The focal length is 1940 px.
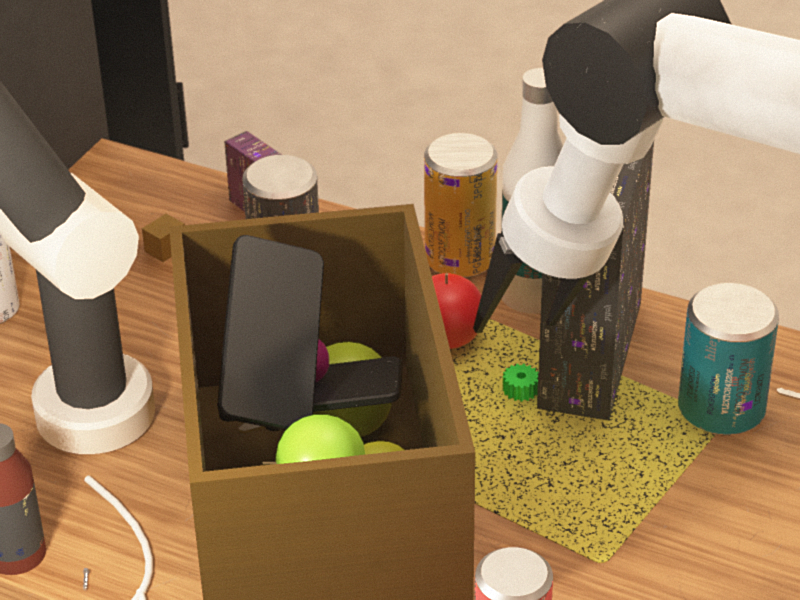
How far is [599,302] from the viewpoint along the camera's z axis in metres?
1.55

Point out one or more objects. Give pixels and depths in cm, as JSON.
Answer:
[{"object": "phone", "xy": [270, 333], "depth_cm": 149.3}, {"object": "block", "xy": [159, 237], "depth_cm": 179.6}]

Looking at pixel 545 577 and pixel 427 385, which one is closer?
pixel 545 577

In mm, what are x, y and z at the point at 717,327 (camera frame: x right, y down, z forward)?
(255, 22, 1552)

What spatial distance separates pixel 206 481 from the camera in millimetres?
1337

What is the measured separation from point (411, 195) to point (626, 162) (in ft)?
6.75

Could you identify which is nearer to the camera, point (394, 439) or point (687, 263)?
point (394, 439)

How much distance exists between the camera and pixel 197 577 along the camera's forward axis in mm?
1499

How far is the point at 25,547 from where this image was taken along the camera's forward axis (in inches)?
58.70

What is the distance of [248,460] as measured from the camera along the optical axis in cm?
159.5

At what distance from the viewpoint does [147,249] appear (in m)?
1.82

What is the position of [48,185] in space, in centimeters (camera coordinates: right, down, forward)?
(-26.3, -8.6, 144.8)

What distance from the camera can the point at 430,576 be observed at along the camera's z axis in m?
1.43

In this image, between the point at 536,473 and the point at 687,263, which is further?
the point at 687,263

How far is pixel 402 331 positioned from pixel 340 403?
6.88 inches

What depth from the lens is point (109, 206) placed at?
1.50 metres

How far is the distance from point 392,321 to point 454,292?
6.3cm

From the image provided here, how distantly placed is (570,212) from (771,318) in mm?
244
